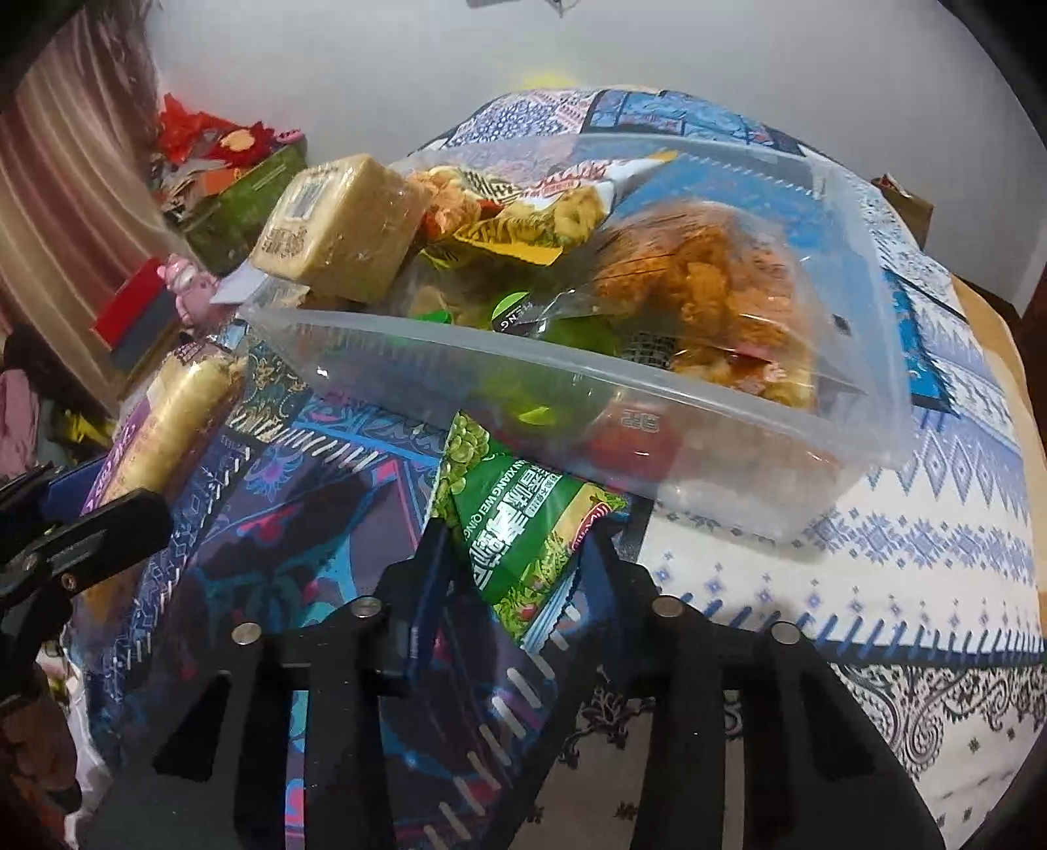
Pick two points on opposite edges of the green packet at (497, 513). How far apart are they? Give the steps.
True span ≈ 4.8 cm
Edge pixels: (439, 468), (565, 565)
Span in the image = sqrt((565 - 439)^2 + (565 - 468)^2) = 159 px
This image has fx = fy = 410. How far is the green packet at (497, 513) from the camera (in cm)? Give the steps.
Distance from the camera = focal length * true span / span in the image = 410 * 4.8 / 159 = 12.4 cm
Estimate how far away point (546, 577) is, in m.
0.108
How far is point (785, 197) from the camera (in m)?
0.204
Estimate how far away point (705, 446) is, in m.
0.087
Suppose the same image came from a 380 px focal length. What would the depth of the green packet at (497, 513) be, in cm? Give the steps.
Distance from the camera = focal length * true span / span in the image = 380 * 4.8 / 159 = 11.5 cm
